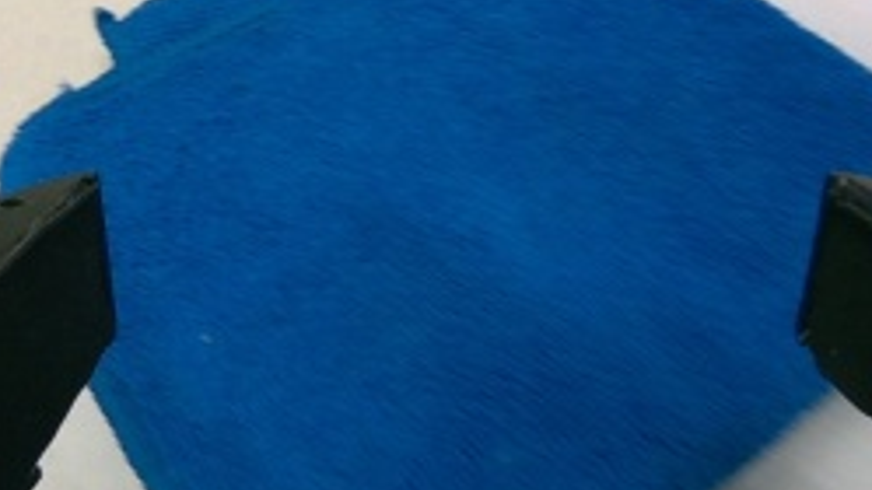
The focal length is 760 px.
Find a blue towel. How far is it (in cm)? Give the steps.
Position in the image: (464, 138)
Edge pixels: (111, 418), (825, 46)
Size in the image = √((825 − 111)² + (418 − 46)²) = 805 px
Actual size ≈ 16.3 cm
Depth = focal length × actual size / size in the image = 760 × 16.3 / 805 = 15.4 cm
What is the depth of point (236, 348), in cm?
14.7
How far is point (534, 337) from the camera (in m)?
0.139
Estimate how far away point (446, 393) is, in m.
0.135
